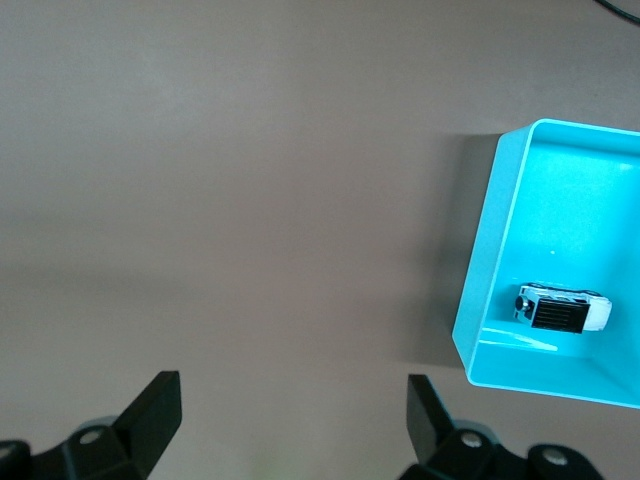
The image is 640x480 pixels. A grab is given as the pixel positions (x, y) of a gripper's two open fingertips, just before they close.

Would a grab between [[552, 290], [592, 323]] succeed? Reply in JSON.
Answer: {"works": false, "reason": "too_narrow"}

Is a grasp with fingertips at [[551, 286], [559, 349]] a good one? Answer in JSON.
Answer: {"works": false, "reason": "blocked"}

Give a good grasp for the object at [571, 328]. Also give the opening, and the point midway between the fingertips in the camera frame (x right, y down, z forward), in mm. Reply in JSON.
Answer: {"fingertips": [[547, 337], [566, 273]], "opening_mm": 86, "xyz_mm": [291, 80, 477]}

